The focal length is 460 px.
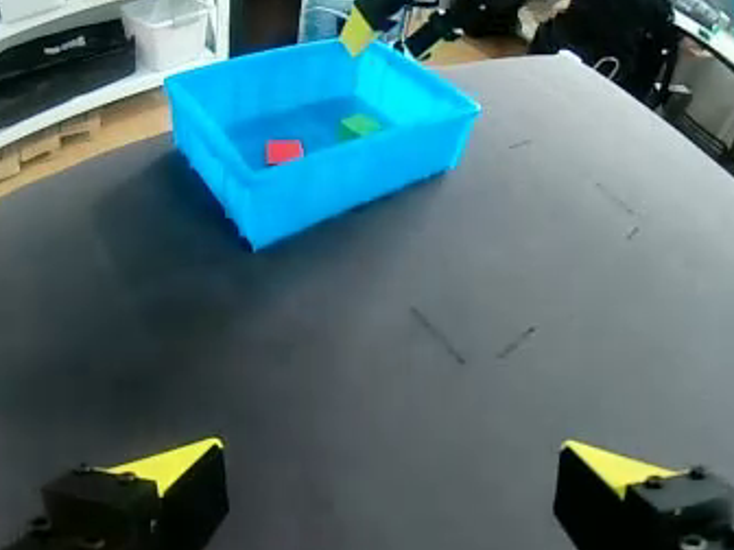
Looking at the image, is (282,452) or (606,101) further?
(606,101)

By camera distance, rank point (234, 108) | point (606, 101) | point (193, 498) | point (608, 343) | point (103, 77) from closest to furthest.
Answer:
point (193, 498)
point (608, 343)
point (234, 108)
point (606, 101)
point (103, 77)

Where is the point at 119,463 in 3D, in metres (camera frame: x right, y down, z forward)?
(-0.140, 0.105, 0.215)

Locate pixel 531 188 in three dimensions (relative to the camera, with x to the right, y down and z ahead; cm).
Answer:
(16.4, -8.7, 43.3)

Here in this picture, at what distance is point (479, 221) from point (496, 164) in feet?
0.324

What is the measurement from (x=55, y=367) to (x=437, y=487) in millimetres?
248

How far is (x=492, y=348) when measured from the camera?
0.993 ft

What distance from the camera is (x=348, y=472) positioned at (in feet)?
0.776

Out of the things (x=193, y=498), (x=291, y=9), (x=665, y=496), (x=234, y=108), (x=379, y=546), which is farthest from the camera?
(x=291, y=9)

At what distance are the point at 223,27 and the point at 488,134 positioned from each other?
156.2cm

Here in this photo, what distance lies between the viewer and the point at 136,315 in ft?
0.912

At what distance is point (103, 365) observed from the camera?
0.251 metres

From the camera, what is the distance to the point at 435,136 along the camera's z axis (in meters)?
0.369

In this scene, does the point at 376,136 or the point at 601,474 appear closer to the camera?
the point at 601,474

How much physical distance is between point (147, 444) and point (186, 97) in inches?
9.86

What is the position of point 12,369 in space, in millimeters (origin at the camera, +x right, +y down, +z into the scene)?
(-237, 61, 233)

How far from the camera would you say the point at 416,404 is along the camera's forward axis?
26.9 centimetres

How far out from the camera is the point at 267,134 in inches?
16.21

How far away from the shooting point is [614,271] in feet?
1.234

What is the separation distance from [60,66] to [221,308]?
165.3 centimetres

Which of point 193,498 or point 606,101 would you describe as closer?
point 193,498

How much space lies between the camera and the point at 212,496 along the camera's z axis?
0.323 ft

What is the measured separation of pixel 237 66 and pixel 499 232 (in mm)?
275
